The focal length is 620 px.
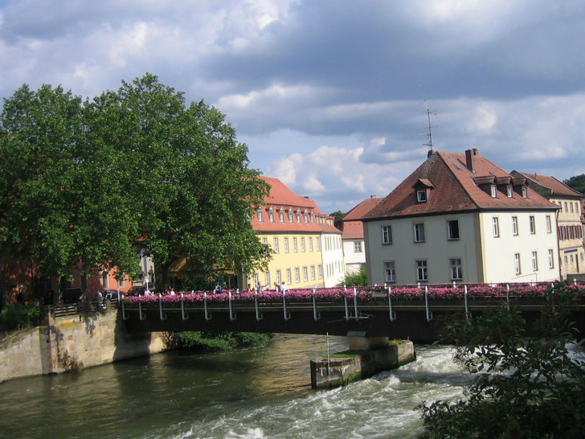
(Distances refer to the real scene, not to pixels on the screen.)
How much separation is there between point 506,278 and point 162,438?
89.9 ft

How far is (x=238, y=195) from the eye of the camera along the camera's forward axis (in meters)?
37.3

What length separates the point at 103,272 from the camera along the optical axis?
33321 millimetres

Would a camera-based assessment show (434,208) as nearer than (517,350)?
No

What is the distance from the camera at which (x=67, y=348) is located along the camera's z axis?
32898 millimetres

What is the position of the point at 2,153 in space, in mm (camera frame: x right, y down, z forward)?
(-14350, -3282, 31505)

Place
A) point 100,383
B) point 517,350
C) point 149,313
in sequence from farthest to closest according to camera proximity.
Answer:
point 149,313
point 100,383
point 517,350

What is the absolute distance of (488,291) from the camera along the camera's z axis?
22.3 meters

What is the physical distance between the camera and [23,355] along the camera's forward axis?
31518 mm

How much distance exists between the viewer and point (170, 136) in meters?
36.3

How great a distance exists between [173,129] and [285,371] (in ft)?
50.3

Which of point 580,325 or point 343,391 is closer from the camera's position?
point 580,325

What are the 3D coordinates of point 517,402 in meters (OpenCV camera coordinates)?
(2.36, 1.92, 6.45)

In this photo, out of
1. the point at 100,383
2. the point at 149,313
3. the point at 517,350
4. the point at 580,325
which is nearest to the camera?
the point at 517,350

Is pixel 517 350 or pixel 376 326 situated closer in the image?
pixel 517 350

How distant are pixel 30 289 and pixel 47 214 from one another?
9551mm

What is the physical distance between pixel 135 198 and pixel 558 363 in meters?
28.3

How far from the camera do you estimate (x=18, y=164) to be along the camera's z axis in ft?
103

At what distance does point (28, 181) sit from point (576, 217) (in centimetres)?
5584

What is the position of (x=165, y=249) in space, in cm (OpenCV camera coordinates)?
(-700, 166, 3460)

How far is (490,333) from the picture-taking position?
6820 mm

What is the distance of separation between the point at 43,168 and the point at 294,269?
30.2m

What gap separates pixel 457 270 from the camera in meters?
39.0
